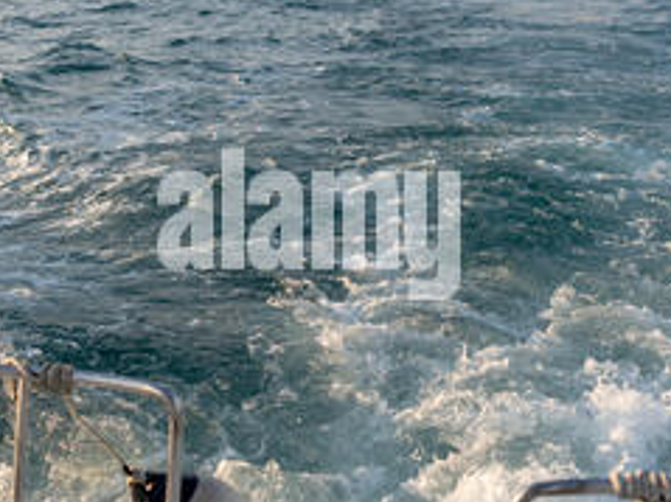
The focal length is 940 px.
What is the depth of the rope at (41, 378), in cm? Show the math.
Opposite edges: (8, 362), (74, 369)
Real span ≈ 16.9 cm
Span in the image = √((74 − 8)² + (369 − 362)²) = 66 px
Depth = focal length × real span ÷ span in the image = 940 × 16.9 ÷ 66 = 240.7 cm
